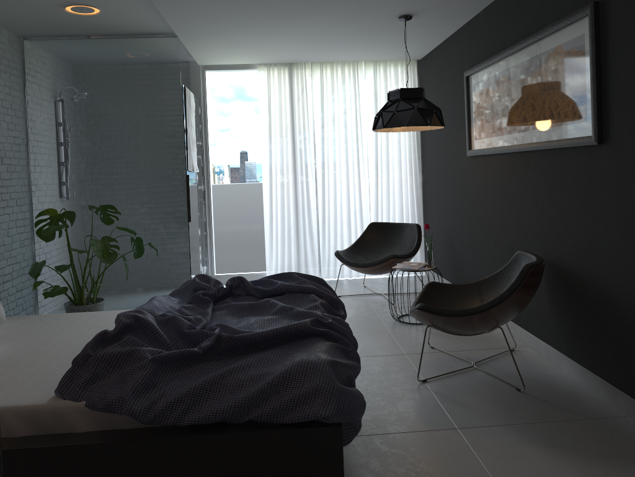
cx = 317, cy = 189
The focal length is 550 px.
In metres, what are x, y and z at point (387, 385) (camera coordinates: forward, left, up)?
(3.18, -0.40, -1.13)

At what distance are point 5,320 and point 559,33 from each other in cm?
365

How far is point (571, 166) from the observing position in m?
3.12

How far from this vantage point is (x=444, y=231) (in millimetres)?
5590

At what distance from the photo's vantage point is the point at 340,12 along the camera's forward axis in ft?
14.0

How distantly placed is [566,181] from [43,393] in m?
2.84

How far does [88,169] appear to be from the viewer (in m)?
4.99

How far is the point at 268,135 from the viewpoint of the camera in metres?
6.23

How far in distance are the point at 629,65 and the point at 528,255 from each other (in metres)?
1.33

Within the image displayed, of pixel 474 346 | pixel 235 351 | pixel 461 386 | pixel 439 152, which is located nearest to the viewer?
pixel 235 351

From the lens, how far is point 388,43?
536 cm

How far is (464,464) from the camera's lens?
230 cm

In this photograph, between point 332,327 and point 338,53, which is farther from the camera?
point 338,53

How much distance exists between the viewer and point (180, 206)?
199 inches

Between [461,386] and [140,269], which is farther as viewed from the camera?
[140,269]

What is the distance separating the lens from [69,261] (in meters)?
5.01

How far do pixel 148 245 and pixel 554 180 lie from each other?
324 cm

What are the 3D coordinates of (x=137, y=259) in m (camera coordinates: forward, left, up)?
(5.05, 1.65, -0.64)

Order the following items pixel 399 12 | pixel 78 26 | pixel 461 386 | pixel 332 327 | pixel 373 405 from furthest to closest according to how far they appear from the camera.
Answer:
pixel 78 26 > pixel 399 12 > pixel 461 386 > pixel 373 405 > pixel 332 327

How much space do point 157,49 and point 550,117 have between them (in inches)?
135

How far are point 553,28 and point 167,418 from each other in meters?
2.85

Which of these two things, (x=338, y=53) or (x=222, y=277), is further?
(x=222, y=277)

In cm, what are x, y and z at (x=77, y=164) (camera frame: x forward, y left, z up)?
(498, 219, 22)
